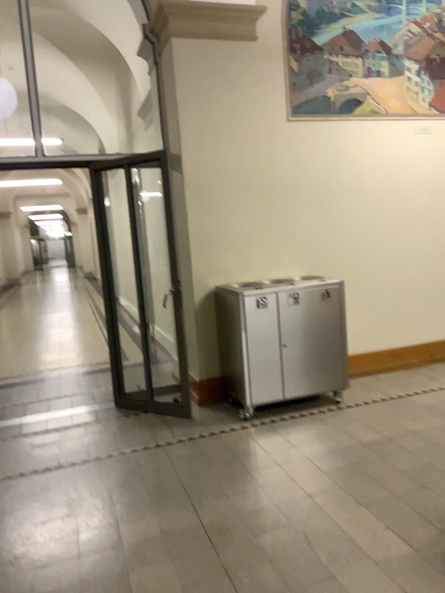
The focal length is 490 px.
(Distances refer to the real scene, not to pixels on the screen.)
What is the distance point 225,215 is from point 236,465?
205 centimetres

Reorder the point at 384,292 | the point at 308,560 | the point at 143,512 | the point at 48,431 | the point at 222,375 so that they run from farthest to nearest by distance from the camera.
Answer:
1. the point at 384,292
2. the point at 222,375
3. the point at 48,431
4. the point at 143,512
5. the point at 308,560

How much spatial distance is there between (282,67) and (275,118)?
43 cm

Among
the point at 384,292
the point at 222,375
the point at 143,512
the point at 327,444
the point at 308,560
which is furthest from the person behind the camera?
the point at 384,292

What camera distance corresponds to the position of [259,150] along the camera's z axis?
4230 mm

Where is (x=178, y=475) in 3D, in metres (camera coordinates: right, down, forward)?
(-0.26, 1.13, 3.02)

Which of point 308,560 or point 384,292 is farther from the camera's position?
point 384,292

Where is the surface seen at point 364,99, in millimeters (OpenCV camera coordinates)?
(1296, -1734, 4500)

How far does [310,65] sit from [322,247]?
1.60 metres

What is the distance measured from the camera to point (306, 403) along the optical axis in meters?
4.00

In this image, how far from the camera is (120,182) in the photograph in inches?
173

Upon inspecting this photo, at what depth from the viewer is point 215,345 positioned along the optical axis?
427cm

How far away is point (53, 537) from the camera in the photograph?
8.09 feet

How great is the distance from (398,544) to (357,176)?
3240mm

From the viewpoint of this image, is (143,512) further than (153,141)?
No

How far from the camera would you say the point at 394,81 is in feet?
14.9

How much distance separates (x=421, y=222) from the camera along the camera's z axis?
15.8 ft

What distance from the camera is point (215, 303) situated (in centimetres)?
420

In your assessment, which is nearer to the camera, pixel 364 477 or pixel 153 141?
pixel 364 477

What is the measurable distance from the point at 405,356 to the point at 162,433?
2.54 metres

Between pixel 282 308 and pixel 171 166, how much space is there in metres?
1.49

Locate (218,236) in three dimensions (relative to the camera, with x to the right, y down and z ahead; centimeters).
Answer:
(-3, -46, 419)

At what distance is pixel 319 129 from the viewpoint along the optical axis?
4.39m
